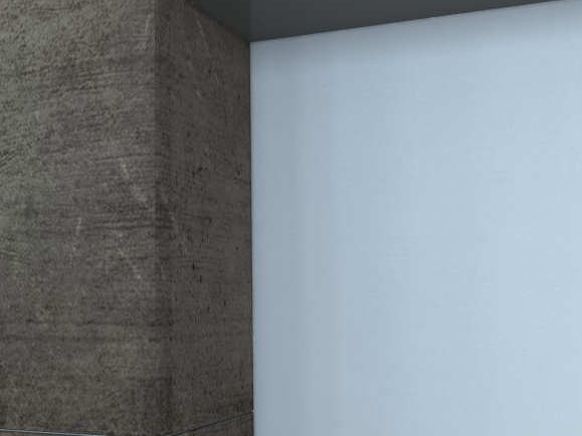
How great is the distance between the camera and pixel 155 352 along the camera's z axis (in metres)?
1.38

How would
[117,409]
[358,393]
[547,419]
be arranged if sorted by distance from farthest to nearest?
1. [358,393]
2. [547,419]
3. [117,409]

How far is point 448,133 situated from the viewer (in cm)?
167

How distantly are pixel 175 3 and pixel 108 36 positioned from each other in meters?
0.13

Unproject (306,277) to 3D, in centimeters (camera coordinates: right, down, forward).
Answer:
(3, 12, 173)

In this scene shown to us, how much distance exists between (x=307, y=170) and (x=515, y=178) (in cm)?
39

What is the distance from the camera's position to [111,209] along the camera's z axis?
1.43m

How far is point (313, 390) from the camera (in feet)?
5.61

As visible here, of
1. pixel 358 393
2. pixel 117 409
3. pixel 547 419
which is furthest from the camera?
pixel 358 393

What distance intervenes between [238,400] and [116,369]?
35 centimetres

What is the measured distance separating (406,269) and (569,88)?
1.39 feet

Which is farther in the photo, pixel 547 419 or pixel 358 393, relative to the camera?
pixel 358 393

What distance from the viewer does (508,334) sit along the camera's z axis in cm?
160

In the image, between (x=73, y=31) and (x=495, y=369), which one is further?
(x=495, y=369)

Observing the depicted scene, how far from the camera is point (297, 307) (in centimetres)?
174

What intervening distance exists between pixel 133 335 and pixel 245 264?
0.39m

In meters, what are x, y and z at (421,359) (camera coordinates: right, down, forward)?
(0.24, 0.26, 1.65)

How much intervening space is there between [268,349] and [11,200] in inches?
22.8

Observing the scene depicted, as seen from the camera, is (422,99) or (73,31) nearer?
(73,31)

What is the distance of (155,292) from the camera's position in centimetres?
139

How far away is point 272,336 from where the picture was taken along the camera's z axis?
1.75 m

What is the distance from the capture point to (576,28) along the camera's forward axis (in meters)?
1.61

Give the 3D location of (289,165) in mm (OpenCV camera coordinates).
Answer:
(-3, -104, 1767)
